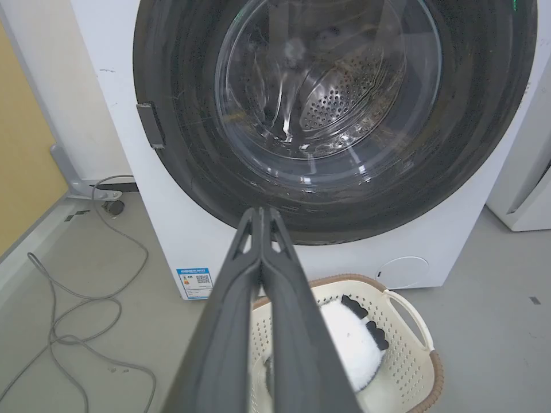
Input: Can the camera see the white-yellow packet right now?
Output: Nope.
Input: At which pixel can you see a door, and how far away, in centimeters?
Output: x=190, y=144, 39.3cm
